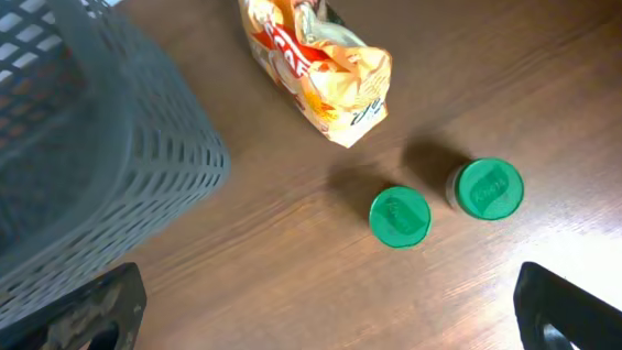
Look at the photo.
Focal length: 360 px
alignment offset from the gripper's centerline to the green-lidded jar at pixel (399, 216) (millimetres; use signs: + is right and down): (68, 149)
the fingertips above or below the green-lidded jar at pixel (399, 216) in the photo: below
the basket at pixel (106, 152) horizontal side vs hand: left
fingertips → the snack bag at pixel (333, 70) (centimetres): 24.8
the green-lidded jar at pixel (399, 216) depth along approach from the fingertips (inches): 9.6
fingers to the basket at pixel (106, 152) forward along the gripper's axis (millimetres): 123
